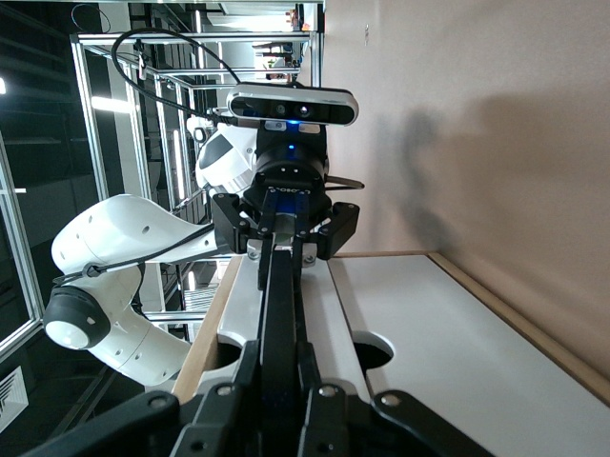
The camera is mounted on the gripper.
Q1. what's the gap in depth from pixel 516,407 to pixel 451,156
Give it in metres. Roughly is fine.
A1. approximately 0.18m

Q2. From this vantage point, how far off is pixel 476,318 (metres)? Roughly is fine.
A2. approximately 0.24m

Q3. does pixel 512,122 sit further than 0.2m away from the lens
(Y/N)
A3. Y

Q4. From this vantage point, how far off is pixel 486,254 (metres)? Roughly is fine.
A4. approximately 0.28m

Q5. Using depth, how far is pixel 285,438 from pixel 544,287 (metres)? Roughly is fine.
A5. approximately 0.18m

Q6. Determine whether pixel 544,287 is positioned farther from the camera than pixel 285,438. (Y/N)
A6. Y

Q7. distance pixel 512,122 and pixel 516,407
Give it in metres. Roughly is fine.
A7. approximately 0.18m

